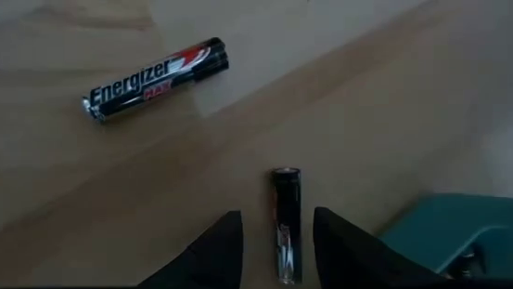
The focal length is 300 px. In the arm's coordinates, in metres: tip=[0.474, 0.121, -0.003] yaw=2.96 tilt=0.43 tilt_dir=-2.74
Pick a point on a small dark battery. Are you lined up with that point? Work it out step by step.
Small dark battery: at (286, 201)
Spot straight below the gripper: (272, 220)
Offset right in the picture ≈ 0.005 m
Offset up in the picture ≈ 0.007 m
Picture right, in the arm's axes = (cos(yaw), sin(yaw)) = (cos(2.96), sin(2.96)) = (-0.984, 0.181)
Picture up, in the arm's axes = (-sin(yaw), cos(yaw)) = (-0.181, -0.984)
Move = offset right * picture right + offset up * picture up = 0.005 * (-0.984, 0.181) + 0.007 * (-0.181, -0.984) = (-0.006, -0.006) m
Target = tip + move = (0.474, 0.121) + (-0.006, -0.006) = (0.468, 0.115) m
Length of the move = sqrt((-0.006)^2 + (-0.006)^2) = 0.008 m
Lined up (within 0.02 m)? 0.008 < 0.02, so yes
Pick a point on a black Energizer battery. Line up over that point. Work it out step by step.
Black Energizer battery: at (156, 79)
Spot straight below the gripper: (272, 220)
Offset right in the picture ≈ -0.039 m
Offset up in the picture ≈ 0.047 m
Picture right, in the arm's axes = (cos(yaw), sin(yaw)) = (cos(2.96), sin(2.96)) = (-0.984, 0.181)
Picture up, in the arm's axes = (-sin(yaw), cos(yaw)) = (-0.181, -0.984)
Move = offset right * picture right + offset up * picture up = -0.039 * (-0.984, 0.181) + 0.047 * (-0.181, -0.984) = (0.030, -0.053) m
Target = tip + move = (0.474, 0.121) + (0.030, -0.053) = (0.504, 0.068) m
Length of the move = sqrt(0.030^2 + (-0.053)^2) = 0.061 m
Lined up already (within 0.02 m)? 0.061 >= 0.02, so no
